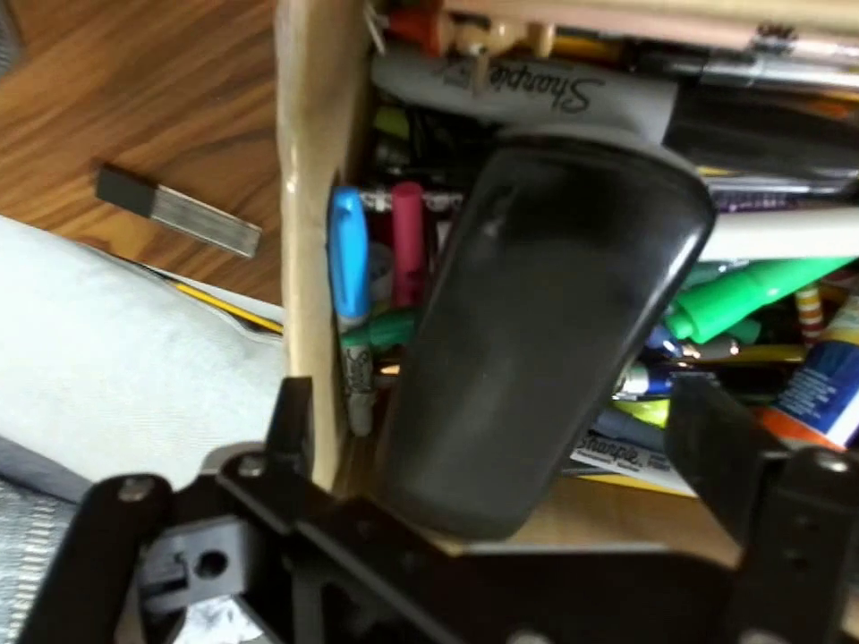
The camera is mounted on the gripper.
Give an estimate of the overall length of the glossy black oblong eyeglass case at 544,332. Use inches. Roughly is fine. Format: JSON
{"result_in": 5}
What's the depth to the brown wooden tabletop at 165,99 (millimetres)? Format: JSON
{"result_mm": 254}
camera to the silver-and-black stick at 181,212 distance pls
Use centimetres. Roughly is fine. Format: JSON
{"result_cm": 28}
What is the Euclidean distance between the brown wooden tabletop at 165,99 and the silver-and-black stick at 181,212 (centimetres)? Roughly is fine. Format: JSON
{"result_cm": 5}
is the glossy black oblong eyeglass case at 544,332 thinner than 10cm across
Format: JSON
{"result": true}
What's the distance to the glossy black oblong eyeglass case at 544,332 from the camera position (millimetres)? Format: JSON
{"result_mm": 176}
